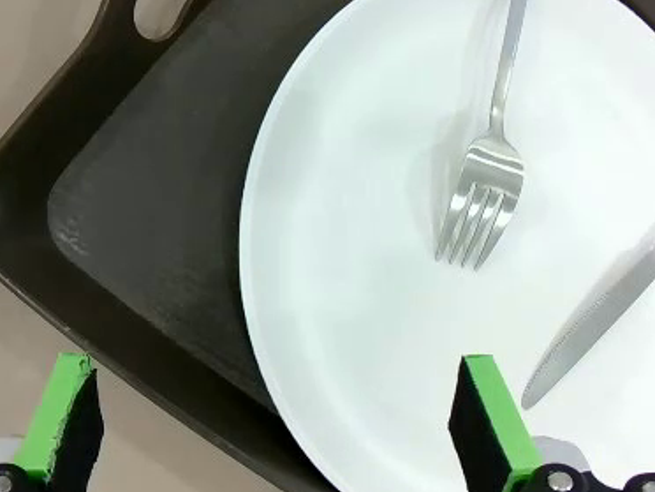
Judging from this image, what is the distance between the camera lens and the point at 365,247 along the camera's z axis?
0.24 meters

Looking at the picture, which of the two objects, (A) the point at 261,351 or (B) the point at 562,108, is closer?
(A) the point at 261,351

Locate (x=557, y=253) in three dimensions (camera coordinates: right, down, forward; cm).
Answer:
(10.1, 0.4, 26.8)

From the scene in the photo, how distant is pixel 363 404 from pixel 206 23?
0.16 meters

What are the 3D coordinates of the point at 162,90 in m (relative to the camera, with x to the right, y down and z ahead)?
(-0.065, -0.061, 0.240)

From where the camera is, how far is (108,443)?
0.760ft

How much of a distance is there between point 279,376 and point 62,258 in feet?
0.30

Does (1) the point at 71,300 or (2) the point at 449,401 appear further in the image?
(2) the point at 449,401

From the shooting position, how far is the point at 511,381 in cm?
26.1

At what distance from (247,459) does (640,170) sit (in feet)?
0.71

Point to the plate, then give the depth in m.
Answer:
(384, 321), 0.246 m

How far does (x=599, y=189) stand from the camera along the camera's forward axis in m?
0.27

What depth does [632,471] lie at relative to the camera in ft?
0.88

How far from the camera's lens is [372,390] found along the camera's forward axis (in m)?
0.24

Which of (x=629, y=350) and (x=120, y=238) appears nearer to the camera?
(x=120, y=238)

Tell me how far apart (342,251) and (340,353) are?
39 millimetres

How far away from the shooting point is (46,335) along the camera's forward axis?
0.23 m

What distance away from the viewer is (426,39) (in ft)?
0.82
